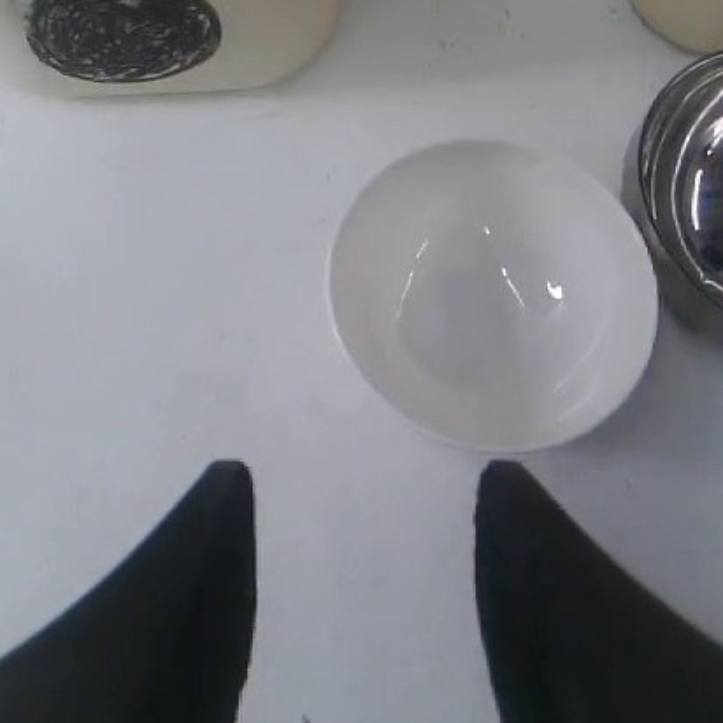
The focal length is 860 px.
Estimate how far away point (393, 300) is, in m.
0.336
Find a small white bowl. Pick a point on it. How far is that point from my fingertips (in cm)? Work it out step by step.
Where the fingertips would meet: pixel (368, 523), depth ≈ 12.0 cm
Small white bowl: pixel (493, 299), depth ≈ 34.1 cm
Ahead = object depth − fingertip depth = 34.1 − 12.0 = 22.1 cm
Right of the fingertips ≈ 5.3 cm
Down from the fingertips ≈ -2.9 cm
Straight-line distance = √(ahead² + right² + down²) = √(22.1² + 5.3² + (-2.9)²) = 22.9 cm
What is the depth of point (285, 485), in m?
0.307
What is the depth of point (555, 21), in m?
0.395
